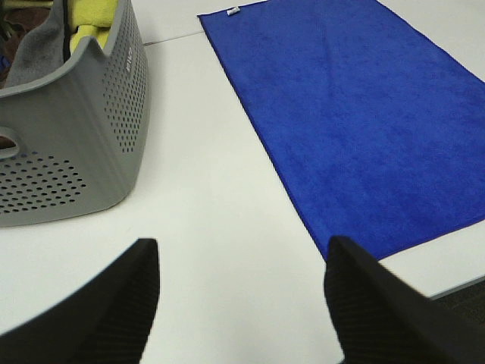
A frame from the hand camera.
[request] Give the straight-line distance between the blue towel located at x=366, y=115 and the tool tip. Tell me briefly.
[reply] Looks like 44.5 cm.
